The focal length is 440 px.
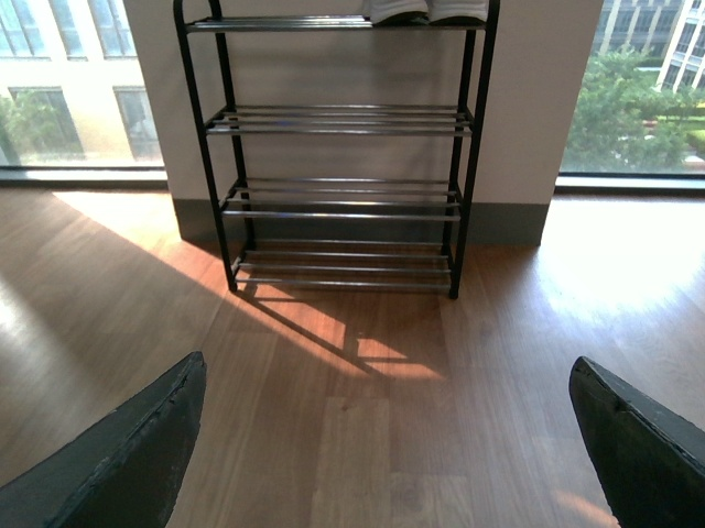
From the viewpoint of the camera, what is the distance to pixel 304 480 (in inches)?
24.06

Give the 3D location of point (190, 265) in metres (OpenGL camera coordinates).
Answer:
(-0.395, 0.009, -1.064)

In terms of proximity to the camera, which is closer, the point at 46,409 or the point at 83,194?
the point at 46,409

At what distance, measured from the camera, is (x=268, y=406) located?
71.4 cm

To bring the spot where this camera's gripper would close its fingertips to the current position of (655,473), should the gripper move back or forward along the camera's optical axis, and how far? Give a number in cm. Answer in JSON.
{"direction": "back", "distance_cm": 2.6}

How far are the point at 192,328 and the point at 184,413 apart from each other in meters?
0.836

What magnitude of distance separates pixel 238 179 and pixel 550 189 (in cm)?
75.0

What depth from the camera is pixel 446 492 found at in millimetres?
595

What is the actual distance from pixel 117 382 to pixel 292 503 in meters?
0.384

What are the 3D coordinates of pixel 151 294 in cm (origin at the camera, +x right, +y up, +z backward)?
(-44.4, -5.5, -96.5)

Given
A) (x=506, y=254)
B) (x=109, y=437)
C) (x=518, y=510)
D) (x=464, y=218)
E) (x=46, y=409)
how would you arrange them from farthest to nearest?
(x=506, y=254)
(x=464, y=218)
(x=46, y=409)
(x=518, y=510)
(x=109, y=437)

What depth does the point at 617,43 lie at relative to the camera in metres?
1.177

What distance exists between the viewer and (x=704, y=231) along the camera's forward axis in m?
1.147

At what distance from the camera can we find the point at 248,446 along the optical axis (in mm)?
655

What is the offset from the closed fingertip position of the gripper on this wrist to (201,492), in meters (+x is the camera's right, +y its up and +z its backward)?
(-0.216, -0.284, -0.497)

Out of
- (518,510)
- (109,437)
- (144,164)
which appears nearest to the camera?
(109,437)

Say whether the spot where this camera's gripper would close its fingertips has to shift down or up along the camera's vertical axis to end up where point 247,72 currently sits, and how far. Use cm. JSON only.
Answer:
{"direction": "up", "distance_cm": 44.1}

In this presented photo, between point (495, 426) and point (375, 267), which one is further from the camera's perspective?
point (375, 267)

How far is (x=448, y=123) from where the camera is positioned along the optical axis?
932 millimetres

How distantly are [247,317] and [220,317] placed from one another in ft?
0.178

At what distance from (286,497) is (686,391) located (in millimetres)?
670

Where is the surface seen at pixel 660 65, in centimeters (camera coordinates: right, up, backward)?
(84.8, 56.2, -119.7)

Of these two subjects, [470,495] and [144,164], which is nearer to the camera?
[470,495]

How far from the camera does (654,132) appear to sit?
4.228ft

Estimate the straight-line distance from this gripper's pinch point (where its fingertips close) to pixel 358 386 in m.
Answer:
0.670

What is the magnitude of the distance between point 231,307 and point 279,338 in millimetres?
147

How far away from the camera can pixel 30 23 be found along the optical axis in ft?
3.968
